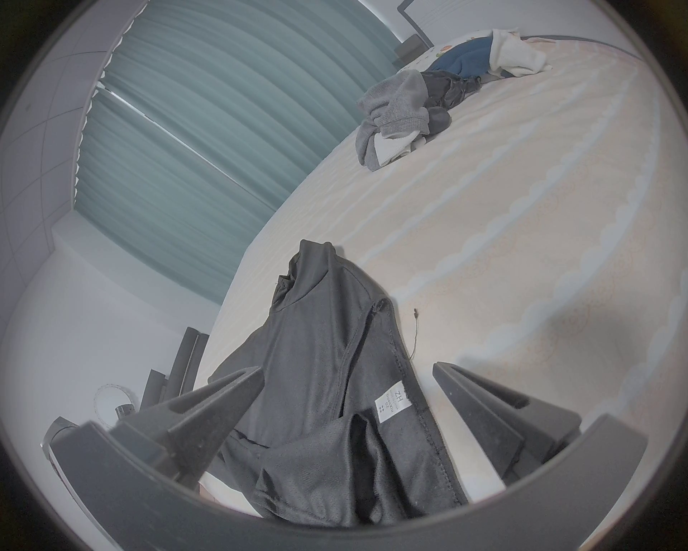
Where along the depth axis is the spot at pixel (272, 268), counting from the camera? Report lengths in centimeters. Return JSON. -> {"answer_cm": 53.8}
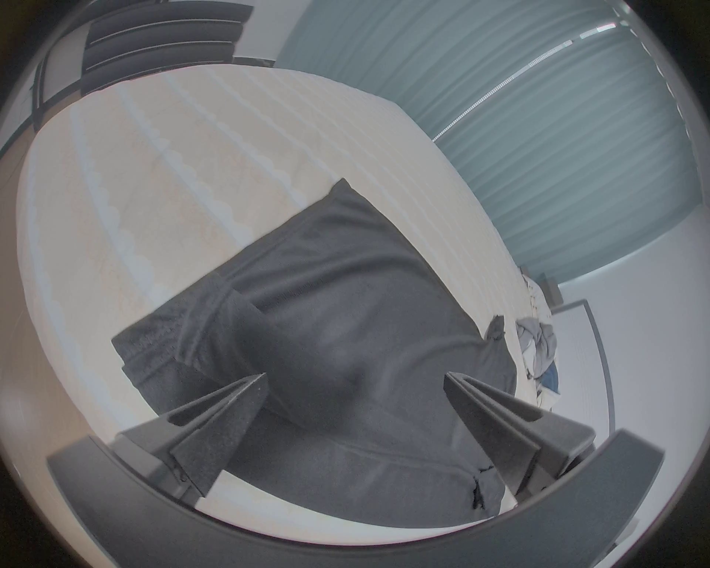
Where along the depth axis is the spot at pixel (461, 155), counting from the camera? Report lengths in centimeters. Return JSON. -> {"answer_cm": 112.4}
